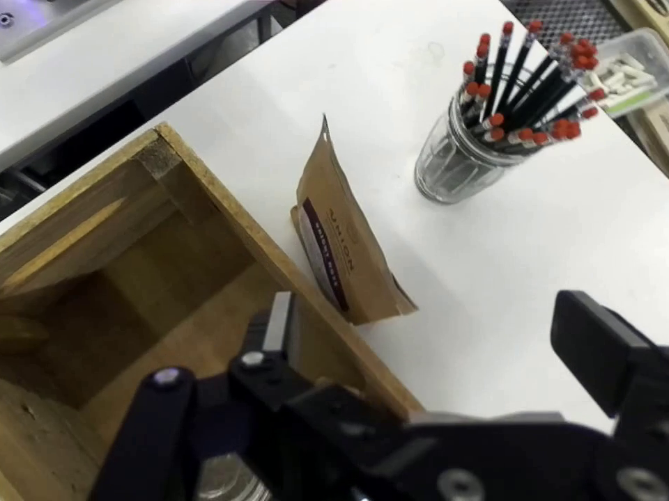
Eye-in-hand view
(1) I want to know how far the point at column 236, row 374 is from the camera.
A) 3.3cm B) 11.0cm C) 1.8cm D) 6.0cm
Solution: B
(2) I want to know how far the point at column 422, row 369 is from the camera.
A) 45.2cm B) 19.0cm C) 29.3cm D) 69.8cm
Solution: A
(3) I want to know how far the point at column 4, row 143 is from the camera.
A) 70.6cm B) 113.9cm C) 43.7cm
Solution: C
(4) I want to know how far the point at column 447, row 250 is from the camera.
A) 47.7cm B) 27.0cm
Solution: A
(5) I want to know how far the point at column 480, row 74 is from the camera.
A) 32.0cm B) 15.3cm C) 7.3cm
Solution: A
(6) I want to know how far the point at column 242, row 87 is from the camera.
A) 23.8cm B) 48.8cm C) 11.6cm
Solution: B
